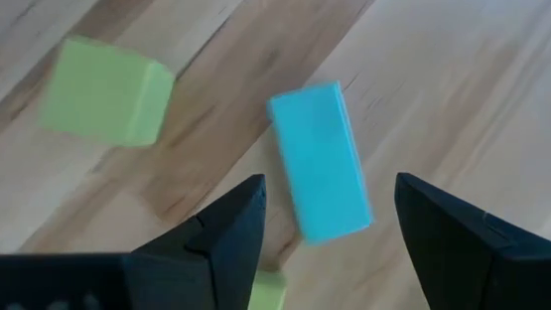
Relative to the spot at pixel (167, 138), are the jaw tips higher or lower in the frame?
In the frame, the jaw tips appear lower than the spot at pixel (167, 138).

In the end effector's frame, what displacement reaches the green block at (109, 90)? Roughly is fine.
You'd move 74 mm to the left, 32 mm up and 7 mm forward.

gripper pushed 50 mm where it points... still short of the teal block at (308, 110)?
Nope

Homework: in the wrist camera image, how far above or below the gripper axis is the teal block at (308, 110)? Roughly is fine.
Nudge it 18 mm up.

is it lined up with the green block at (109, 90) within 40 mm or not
Nope

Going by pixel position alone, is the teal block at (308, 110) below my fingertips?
Nope.

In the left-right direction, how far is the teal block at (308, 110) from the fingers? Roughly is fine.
Just about 9 mm to the left.

